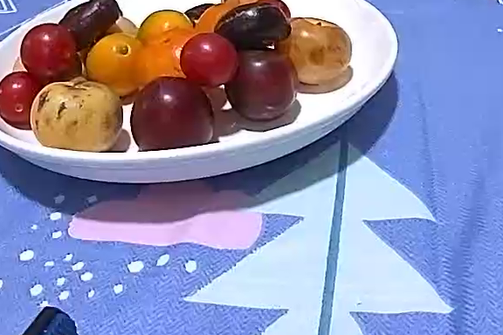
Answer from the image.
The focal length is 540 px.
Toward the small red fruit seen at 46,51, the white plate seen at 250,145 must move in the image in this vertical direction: up.
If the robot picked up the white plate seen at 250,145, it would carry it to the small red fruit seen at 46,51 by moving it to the left in the frame.
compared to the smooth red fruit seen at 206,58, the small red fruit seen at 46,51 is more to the left in this shot.
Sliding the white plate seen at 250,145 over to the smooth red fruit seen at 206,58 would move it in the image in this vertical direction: up.
